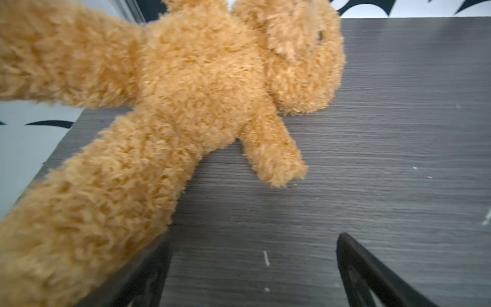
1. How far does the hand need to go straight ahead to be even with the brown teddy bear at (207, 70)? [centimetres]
8.4cm
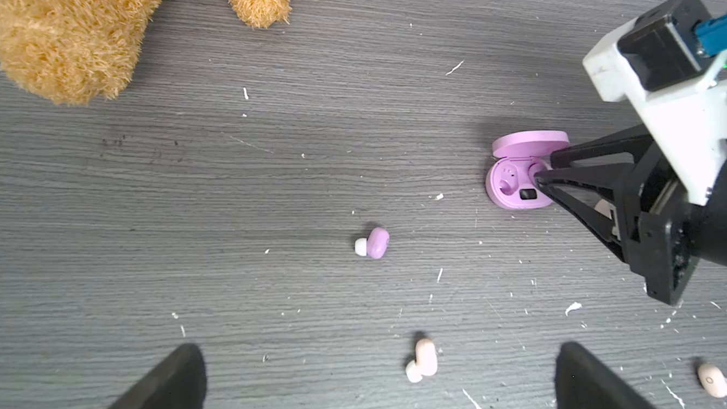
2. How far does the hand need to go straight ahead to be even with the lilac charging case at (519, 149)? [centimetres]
19.8cm
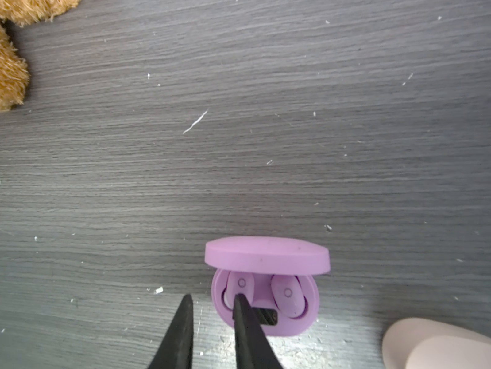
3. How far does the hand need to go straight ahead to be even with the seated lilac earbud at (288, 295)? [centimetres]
1.1cm
